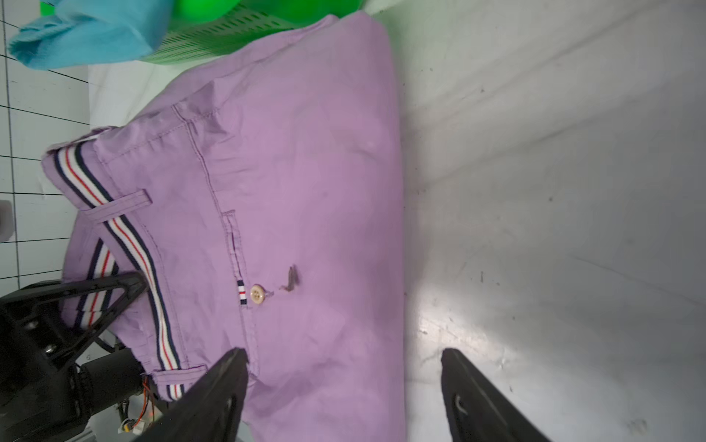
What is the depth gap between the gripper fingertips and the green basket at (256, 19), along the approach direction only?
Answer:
Projected onto the approach axis, the distance from the fingertips to the green basket at (256, 19) comes to 0.115 meters.
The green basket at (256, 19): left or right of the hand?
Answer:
The green basket at (256, 19) is positioned to the gripper's left.
